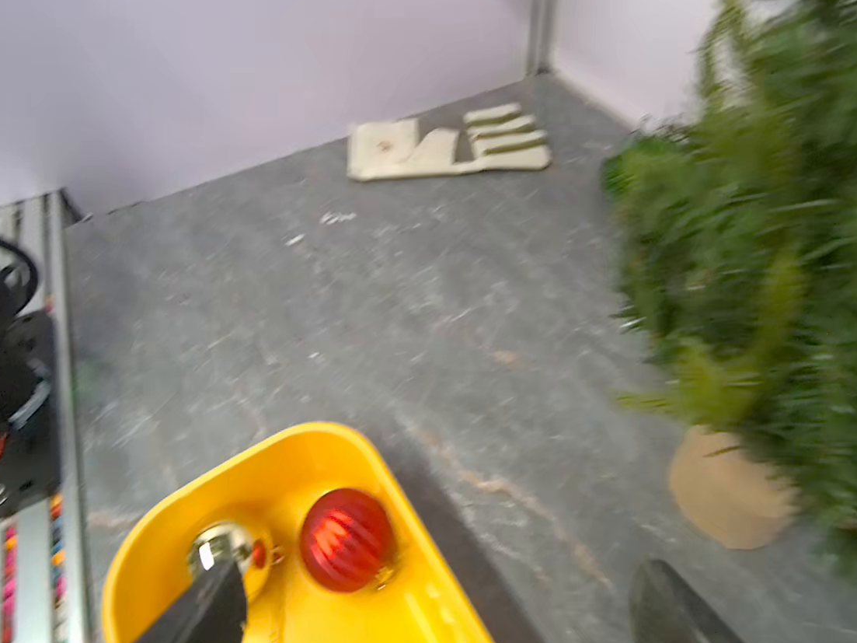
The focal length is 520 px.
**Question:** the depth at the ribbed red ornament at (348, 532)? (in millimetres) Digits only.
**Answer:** 318

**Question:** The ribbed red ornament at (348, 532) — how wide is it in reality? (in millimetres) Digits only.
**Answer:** 56

